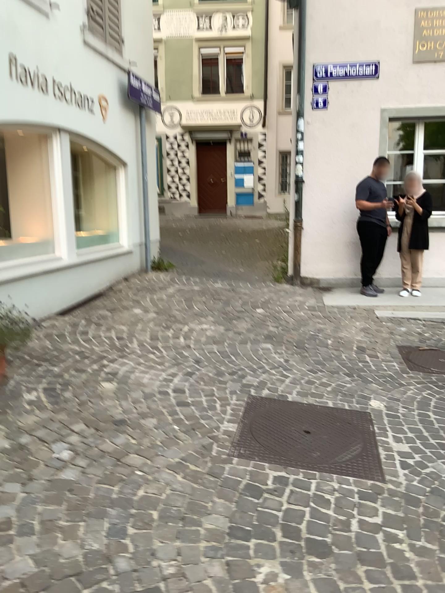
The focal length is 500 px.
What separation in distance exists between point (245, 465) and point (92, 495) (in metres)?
0.78

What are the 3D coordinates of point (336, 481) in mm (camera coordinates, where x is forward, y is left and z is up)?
(2502, -568, -944)

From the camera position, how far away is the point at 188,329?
474cm

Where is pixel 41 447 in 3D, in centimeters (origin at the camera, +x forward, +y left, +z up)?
(263, 96, -81)

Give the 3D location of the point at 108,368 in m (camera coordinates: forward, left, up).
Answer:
(3.72, 0.86, -0.55)

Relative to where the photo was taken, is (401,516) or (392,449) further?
(392,449)

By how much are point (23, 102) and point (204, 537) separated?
4066mm

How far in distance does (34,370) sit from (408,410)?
8.63 ft

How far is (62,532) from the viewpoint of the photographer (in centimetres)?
203

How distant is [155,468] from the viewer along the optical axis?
2.51 metres

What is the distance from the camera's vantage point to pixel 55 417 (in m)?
2.95

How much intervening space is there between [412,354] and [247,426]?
211 cm

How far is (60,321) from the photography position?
4.77 metres

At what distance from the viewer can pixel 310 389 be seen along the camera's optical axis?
3.60 metres

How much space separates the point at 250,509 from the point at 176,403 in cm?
109

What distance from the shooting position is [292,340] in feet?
15.0

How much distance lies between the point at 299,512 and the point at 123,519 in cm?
79

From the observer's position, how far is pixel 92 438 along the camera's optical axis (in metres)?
2.75

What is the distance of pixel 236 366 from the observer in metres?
3.91
